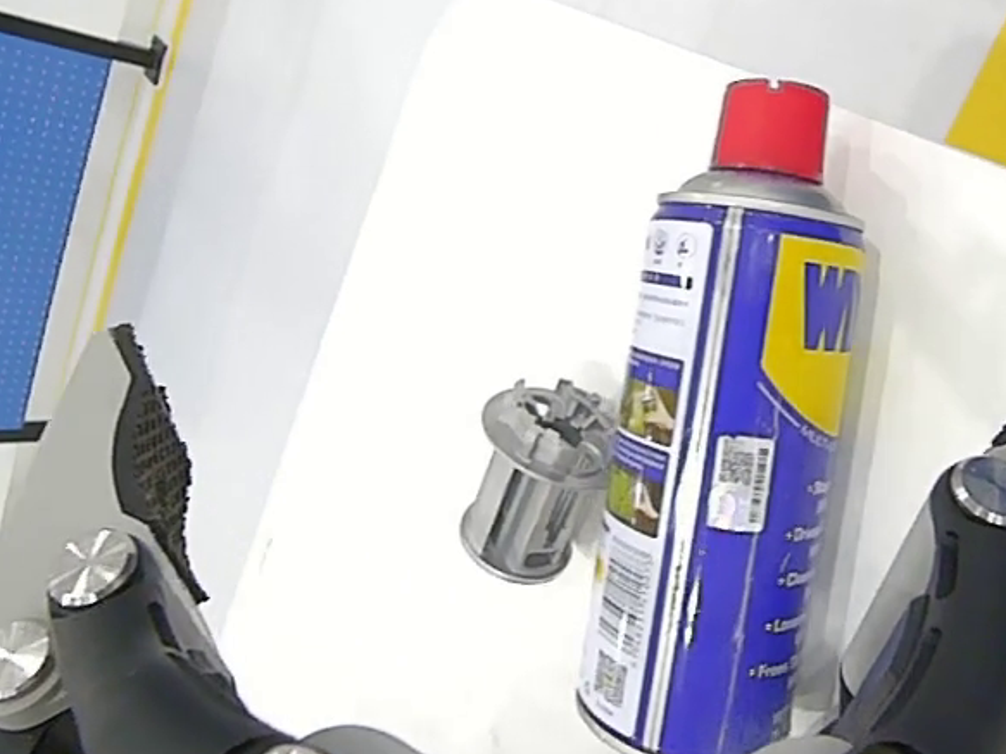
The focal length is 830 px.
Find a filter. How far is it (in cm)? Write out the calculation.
Position in the image: (530, 487)
Edges: (518, 581), (556, 384)
Size in pixels = √((556 - 518)² + (581 - 384)²) = 201 px
True size ≈ 7.2 cm
Distance from the camera = focal length × true size / size in pixels = 830 × 7.2 / 201 = 29.7 cm
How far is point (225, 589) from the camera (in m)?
2.04
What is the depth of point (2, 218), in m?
2.54
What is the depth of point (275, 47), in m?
2.11
